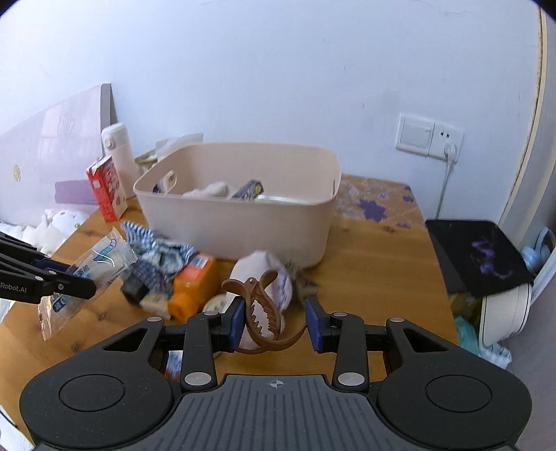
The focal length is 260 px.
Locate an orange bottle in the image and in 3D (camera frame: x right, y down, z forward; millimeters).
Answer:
(191, 288), at (-96, 54, 278)

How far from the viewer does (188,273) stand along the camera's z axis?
0.950ft

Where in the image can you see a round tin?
(215, 305)

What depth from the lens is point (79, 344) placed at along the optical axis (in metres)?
0.251

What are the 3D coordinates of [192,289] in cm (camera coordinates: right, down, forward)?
(-9.5, 5.5, 27.9)

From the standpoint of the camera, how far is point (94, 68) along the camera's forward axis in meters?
0.509

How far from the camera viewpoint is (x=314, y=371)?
247 millimetres

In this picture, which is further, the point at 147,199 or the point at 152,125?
the point at 152,125

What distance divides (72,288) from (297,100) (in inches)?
21.49

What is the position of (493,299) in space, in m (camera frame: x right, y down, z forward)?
(0.450, 0.121, 0.382)

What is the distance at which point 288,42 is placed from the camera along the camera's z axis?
434 millimetres

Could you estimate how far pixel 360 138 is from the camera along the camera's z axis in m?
0.537

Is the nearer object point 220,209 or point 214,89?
point 220,209

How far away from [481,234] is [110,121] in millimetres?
1108

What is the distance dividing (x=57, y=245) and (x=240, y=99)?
2.014ft

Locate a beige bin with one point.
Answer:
(240,222)

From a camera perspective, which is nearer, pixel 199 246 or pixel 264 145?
pixel 199 246

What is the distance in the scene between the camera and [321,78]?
47.3 centimetres

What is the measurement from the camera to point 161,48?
0.470 meters

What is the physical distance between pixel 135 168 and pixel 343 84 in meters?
0.511
